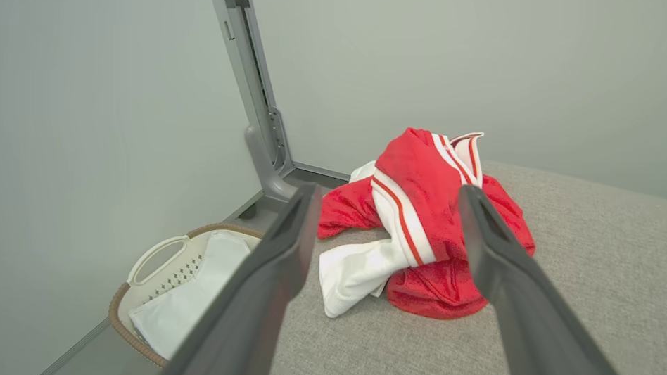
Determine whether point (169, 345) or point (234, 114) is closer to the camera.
Point (169, 345).
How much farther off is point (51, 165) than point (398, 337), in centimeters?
27.6 cm.
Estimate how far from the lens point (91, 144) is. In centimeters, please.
53.8 cm.
